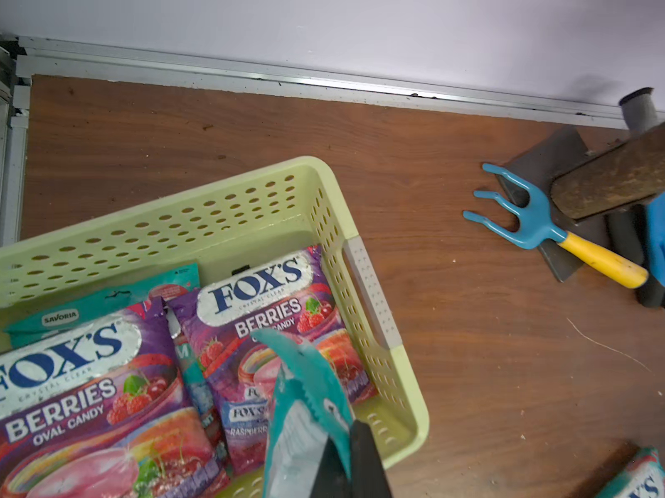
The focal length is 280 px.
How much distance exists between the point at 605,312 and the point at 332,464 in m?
0.426

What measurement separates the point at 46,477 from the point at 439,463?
0.977 ft

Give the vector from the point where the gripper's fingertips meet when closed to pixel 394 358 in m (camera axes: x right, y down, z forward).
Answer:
(0.038, 0.016, 0.095)

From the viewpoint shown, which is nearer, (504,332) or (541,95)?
(504,332)

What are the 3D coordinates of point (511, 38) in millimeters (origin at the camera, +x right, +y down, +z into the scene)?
(191, -208, 297)

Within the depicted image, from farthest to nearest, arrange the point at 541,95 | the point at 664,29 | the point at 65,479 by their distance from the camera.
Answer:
1. the point at 541,95
2. the point at 664,29
3. the point at 65,479

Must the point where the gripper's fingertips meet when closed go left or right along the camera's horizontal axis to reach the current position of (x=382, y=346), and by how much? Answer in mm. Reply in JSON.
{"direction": "right", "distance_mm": 32}

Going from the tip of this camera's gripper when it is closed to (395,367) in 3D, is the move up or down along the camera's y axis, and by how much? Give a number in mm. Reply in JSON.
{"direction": "down", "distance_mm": 22}

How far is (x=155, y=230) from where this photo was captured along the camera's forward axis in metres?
0.212

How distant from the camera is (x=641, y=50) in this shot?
1.005ft

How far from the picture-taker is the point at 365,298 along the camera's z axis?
197mm

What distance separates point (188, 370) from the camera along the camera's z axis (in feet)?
0.720

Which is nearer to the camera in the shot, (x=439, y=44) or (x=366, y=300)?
(x=366, y=300)

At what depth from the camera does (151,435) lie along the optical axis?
184 mm

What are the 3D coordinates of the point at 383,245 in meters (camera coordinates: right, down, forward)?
(0.056, -0.002, 0.295)

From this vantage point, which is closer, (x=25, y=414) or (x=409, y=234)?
(x=25, y=414)

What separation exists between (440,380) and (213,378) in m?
0.215

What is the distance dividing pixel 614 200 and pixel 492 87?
18.7 centimetres

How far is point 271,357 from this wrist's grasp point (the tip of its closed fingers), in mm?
142

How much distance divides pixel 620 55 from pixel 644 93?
54 millimetres

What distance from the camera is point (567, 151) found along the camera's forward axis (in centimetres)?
35.3

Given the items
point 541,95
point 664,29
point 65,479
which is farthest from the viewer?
point 541,95

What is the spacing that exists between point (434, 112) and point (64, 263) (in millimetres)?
372

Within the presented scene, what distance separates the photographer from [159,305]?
22.2 centimetres

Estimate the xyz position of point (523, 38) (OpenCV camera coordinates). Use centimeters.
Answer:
(20.3, -20.8, 29.6)

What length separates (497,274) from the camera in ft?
1.015

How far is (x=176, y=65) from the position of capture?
30.8 centimetres
